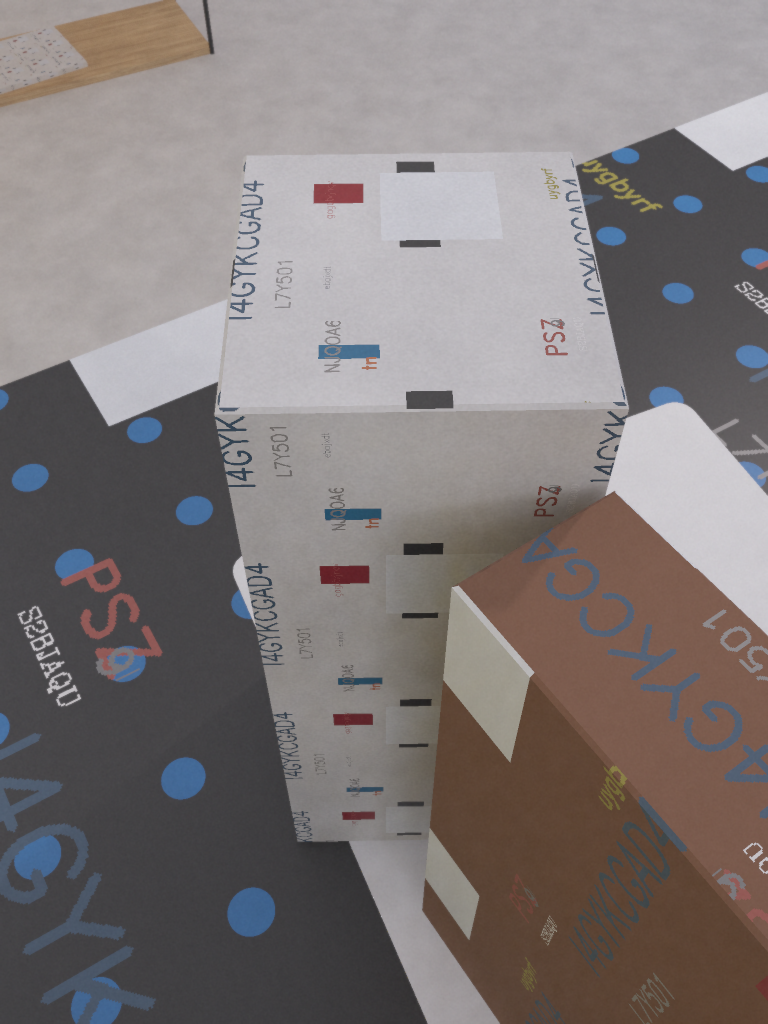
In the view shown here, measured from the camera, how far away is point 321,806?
11.84 inches

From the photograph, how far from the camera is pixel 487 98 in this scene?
1942mm

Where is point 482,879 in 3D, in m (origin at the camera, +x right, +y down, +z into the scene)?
(0.023, 0.085, 0.237)

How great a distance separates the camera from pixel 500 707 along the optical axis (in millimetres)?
176

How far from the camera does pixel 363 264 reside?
0.189 metres

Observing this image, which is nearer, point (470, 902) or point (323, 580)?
point (323, 580)

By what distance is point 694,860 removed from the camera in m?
0.141

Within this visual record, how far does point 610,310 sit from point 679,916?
0.362 m

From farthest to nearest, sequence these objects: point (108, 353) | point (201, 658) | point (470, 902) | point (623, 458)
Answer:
point (108, 353) > point (623, 458) > point (201, 658) > point (470, 902)

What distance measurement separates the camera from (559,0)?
217.1 cm

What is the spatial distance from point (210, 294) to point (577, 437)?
1.500 m

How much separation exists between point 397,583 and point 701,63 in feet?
6.929

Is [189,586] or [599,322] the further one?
[189,586]

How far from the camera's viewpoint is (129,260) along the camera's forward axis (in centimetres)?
165.5

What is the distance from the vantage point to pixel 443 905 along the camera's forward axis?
0.283m

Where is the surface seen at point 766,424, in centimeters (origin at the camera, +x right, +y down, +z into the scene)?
(16.1, -3.7, 43.2)

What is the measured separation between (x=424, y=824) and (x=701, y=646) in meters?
0.173
